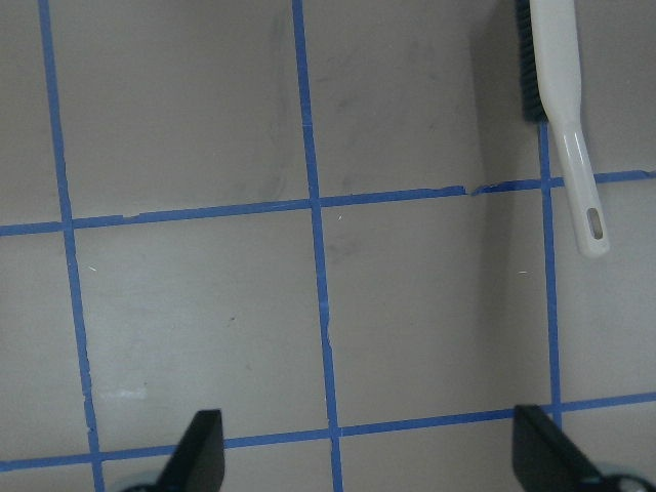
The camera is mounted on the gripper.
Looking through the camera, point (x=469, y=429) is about 503 millimeters away.
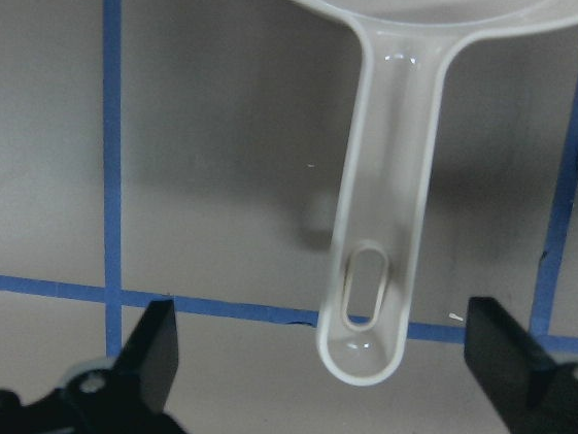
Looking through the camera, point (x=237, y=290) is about 264 millimeters away.
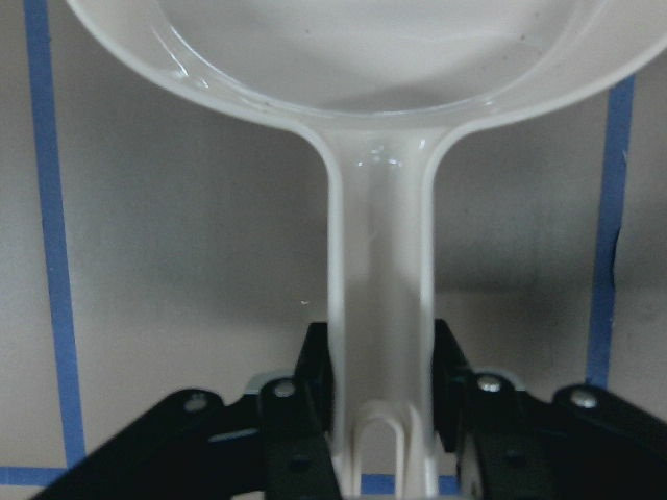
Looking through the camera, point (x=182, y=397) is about 105 millimeters away.
